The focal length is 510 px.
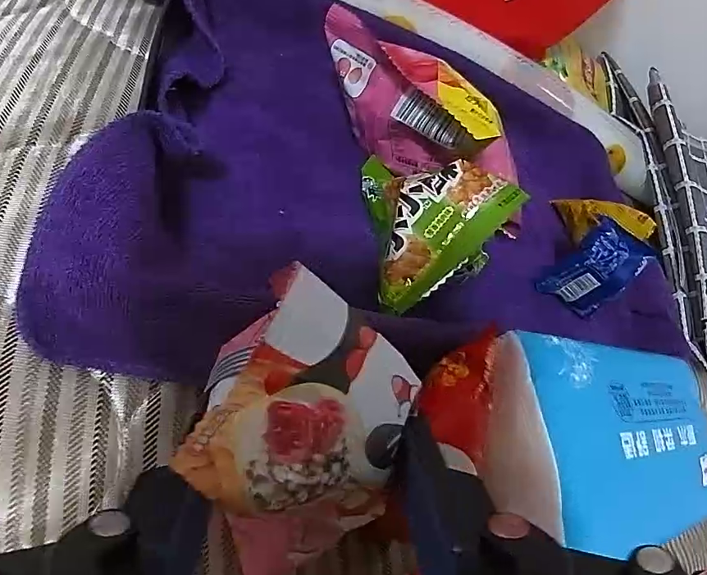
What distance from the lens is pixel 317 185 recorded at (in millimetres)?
219

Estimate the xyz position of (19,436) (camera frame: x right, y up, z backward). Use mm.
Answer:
(-93, -42, -115)

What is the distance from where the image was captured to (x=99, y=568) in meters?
0.060

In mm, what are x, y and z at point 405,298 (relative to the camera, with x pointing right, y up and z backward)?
(18, -4, -176)

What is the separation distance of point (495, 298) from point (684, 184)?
0.298 m

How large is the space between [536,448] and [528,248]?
16.8 centimetres

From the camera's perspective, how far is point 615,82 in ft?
1.582

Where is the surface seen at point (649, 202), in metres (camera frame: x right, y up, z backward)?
(0.310, 0.089, -0.456)

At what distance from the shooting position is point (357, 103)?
22.1 centimetres

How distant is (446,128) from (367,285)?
0.229 feet

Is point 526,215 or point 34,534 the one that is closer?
point 34,534

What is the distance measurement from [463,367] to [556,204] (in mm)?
230

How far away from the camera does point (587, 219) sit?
29.8 cm

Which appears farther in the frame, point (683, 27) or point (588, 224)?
point (683, 27)

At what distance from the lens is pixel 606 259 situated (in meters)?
0.249

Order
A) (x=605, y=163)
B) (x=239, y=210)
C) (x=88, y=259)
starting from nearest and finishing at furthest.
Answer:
1. (x=88, y=259)
2. (x=239, y=210)
3. (x=605, y=163)

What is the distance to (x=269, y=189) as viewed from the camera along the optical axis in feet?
0.668

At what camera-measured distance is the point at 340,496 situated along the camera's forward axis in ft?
0.329

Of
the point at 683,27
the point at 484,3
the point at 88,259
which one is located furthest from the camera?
the point at 683,27

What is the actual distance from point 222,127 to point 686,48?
1.947ft

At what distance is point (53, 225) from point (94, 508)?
80mm

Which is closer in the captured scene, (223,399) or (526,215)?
(223,399)

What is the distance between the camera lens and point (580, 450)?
0.141 metres
